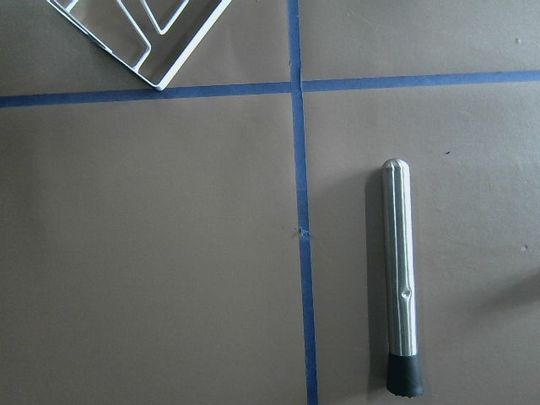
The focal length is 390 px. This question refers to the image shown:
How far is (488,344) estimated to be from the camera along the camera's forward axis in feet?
1.207

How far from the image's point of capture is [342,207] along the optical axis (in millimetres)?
361

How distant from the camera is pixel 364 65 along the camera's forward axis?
0.357 metres

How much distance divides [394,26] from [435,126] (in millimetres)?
98

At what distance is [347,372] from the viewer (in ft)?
1.199

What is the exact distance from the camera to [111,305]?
358 millimetres

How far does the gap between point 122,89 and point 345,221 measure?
234 mm

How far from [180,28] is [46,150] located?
6.40 inches

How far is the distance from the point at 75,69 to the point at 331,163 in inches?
9.64

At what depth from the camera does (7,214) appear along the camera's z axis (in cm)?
35.4

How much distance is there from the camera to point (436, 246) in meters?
0.364

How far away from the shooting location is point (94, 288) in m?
0.357

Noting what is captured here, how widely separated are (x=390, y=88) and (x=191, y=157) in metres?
0.192

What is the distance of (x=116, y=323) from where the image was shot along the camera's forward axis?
0.359 meters

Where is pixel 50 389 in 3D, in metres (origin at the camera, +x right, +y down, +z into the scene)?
(-0.202, 0.170, 0.359)

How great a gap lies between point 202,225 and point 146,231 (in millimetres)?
51

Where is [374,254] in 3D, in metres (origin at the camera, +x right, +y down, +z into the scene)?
(0.096, 0.046, 0.363)

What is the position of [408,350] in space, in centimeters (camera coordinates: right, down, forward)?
(12.2, 12.8, 34.5)
